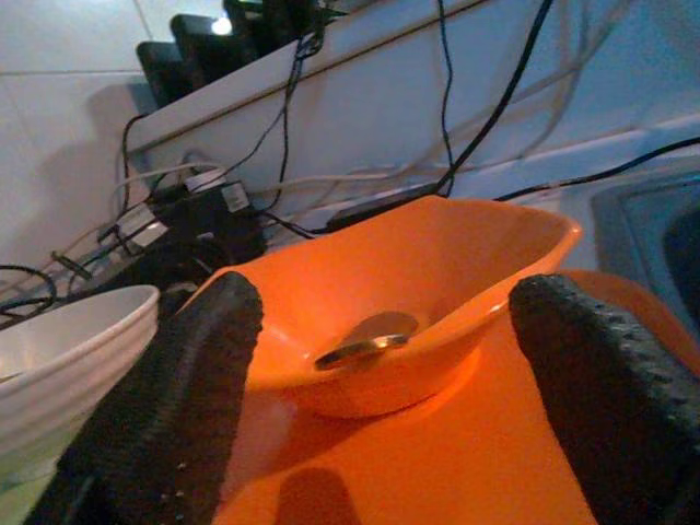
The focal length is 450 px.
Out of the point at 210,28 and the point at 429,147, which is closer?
the point at 429,147

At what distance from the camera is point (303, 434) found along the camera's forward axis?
0.669 feet

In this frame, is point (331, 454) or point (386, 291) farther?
point (386, 291)

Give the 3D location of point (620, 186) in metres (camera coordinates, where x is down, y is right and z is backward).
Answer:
(-0.072, 0.244, -0.394)

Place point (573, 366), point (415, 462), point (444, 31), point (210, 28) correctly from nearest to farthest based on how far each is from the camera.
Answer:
point (573, 366), point (415, 462), point (444, 31), point (210, 28)

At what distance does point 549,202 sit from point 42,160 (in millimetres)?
666

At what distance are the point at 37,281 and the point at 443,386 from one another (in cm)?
58.7

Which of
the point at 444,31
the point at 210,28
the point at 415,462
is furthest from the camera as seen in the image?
the point at 210,28

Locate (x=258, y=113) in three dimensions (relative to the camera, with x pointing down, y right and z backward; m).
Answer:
(-0.208, -0.126, -0.596)

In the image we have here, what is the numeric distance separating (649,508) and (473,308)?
0.084m

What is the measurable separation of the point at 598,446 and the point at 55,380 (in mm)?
237

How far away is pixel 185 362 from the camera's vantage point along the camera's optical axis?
0.068 meters

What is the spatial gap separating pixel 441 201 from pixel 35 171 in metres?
0.601

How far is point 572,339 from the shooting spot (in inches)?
3.10

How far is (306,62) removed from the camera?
1.703 feet

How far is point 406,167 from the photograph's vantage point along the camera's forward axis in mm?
527

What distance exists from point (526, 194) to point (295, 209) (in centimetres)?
31.3

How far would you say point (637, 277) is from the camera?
0.844 feet

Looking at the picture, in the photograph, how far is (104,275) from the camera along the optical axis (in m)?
0.412

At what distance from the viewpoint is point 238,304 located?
0.090 m

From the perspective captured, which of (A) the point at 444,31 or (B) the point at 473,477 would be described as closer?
(B) the point at 473,477

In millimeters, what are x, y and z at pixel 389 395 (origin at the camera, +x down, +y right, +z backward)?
(53, 16, -180)

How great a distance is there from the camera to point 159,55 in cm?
69.6
